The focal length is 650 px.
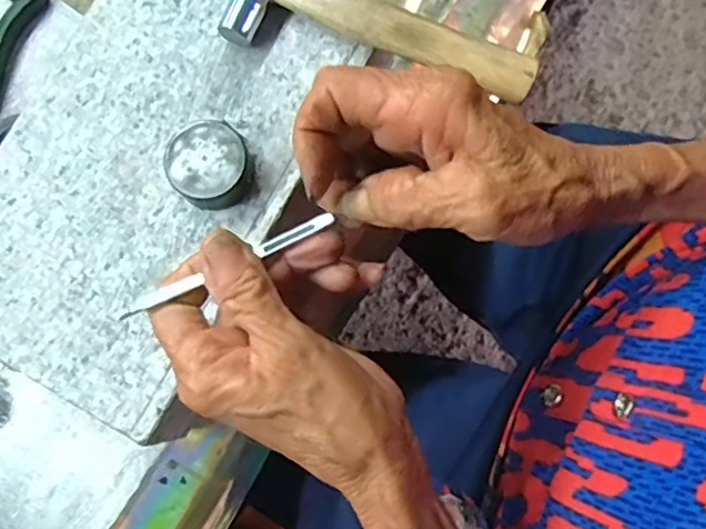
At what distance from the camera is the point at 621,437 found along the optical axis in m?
0.281

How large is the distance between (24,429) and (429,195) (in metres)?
0.289

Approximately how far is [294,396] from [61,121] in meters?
0.199

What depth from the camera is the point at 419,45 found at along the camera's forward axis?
1.022ft

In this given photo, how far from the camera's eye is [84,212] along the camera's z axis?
31.6cm

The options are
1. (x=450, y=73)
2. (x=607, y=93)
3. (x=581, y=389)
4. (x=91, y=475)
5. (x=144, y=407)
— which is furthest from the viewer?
(x=607, y=93)

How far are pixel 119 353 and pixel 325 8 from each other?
19.2cm

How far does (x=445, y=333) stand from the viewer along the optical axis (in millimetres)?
498

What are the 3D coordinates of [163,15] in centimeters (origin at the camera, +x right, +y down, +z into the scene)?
(-9.7, -12.8, 33.5)

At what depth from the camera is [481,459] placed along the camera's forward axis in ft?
1.282

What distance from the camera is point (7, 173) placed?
0.323 m

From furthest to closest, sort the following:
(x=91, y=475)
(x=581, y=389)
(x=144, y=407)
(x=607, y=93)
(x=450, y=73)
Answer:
(x=607, y=93) → (x=91, y=475) → (x=581, y=389) → (x=144, y=407) → (x=450, y=73)

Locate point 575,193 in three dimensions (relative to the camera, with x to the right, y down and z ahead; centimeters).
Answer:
(7.8, -2.5, 22.9)

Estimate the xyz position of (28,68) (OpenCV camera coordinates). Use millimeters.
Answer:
(-208, -126, 418)

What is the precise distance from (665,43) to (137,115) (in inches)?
35.74

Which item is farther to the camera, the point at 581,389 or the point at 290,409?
the point at 581,389

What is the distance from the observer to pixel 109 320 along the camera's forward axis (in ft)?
1.012

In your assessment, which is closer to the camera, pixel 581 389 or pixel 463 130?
pixel 463 130

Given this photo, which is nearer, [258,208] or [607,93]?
[258,208]

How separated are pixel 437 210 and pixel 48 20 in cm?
33.3

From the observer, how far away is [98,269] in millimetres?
312

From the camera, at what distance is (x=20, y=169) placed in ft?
1.059

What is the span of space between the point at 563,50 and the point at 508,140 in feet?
2.775
